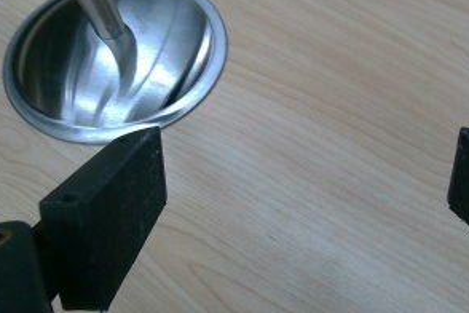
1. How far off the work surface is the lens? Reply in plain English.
The lens's height over the work surface is 19.1 cm.
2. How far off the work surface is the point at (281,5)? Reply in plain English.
Measured up from the work surface, the point at (281,5) is at 0.0 cm.
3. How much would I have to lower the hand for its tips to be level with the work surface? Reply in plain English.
To bring its tips level with the work surface, the hand must descend 9.0 cm.
